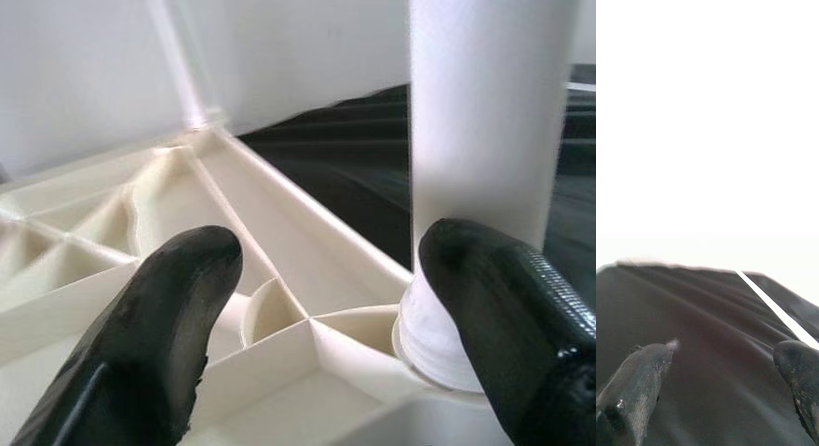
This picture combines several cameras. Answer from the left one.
[request] What's the distance to point (513, 303) from the camera position?
[reply] around 2.6 inches
[request] Which one is farther, camera-wise: point (458, 229) or point (563, 303)?
[reply] point (458, 229)
[request] The leg at (489, 122) is how far from the camera?
[reply] around 3.3 inches
[request] From this vantage point, how far off is point (431, 390)?
[reply] around 4.0 inches
[request] Please determine how far apart the leg at (489, 122) and point (447, 217) are.
[reply] around 1.0 inches
